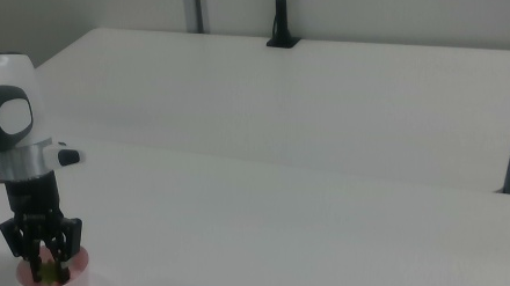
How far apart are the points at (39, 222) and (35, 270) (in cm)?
9.0
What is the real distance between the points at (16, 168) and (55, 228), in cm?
11.2
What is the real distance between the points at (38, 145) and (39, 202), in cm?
8.5
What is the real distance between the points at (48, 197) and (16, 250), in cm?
12.0
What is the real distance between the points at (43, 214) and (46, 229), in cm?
2.4
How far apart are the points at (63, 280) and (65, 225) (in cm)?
9.3
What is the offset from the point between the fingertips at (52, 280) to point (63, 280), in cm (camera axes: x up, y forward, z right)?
0.3, -2.2, 2.0
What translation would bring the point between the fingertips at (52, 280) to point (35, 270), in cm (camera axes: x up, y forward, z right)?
1.7, -0.4, -2.7
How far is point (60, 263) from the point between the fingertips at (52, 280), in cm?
4.5
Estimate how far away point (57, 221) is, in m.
1.05
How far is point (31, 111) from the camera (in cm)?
100.2
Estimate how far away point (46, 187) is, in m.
1.04
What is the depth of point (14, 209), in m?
1.04
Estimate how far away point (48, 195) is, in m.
1.04
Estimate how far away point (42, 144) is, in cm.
102.1
